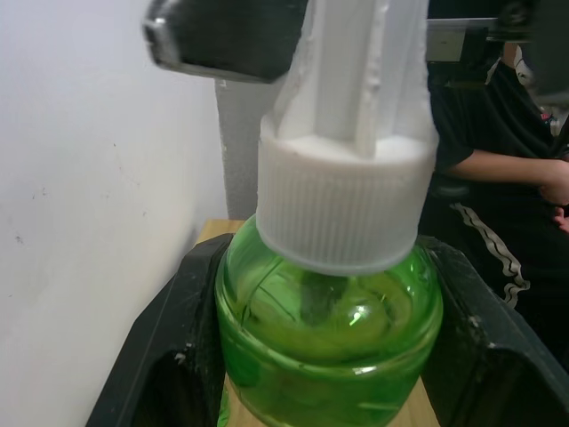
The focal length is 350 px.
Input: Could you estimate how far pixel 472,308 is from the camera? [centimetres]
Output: Approximately 6.1 cm.
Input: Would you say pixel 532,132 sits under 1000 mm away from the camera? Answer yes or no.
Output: Yes.
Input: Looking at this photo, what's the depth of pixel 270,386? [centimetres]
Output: Approximately 6.3 cm.
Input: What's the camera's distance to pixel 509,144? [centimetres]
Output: Approximately 79.3 cm.
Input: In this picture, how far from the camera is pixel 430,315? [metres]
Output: Approximately 0.063 m.
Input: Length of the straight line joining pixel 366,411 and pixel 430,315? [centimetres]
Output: Approximately 2.2 cm.
